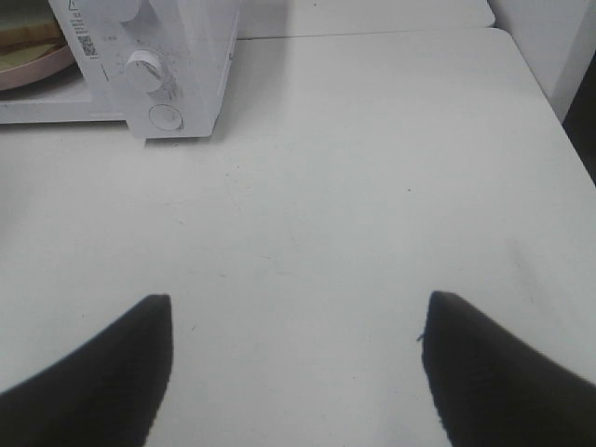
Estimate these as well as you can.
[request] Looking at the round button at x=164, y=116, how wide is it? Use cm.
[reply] 3.5 cm
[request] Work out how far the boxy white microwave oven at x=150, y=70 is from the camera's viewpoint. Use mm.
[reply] Looks like 452 mm.
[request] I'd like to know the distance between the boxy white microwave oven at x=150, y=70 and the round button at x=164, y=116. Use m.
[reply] They're about 0.072 m apart.
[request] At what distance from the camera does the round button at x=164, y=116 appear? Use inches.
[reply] Its depth is about 20.3 in.
